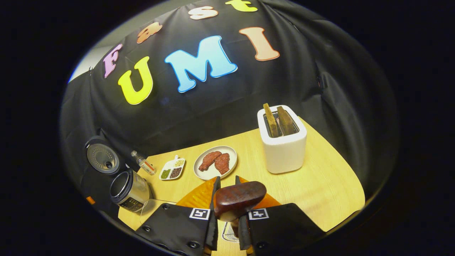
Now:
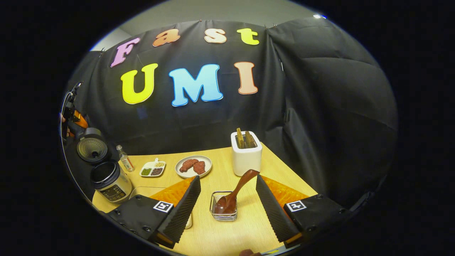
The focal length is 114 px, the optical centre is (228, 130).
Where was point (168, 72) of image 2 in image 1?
[163, 59]
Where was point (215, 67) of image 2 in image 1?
[216, 38]
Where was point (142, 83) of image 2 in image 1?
[139, 80]
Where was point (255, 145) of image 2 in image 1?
[295, 128]
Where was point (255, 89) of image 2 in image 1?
[276, 54]
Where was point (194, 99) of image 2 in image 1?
[203, 78]
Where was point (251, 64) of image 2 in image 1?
[260, 29]
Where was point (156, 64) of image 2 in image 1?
[147, 57]
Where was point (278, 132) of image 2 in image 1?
[316, 101]
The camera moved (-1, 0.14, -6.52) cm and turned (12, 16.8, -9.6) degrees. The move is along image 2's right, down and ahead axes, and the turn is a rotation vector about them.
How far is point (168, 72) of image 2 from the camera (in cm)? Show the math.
In image 1: (163, 59)
Lens distortion: too large to triangulate
Depth by eye ≈ 23.5 cm
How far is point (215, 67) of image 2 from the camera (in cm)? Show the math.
In image 1: (216, 38)
Lens distortion: too large to triangulate
Depth by eye ≈ 26.5 cm
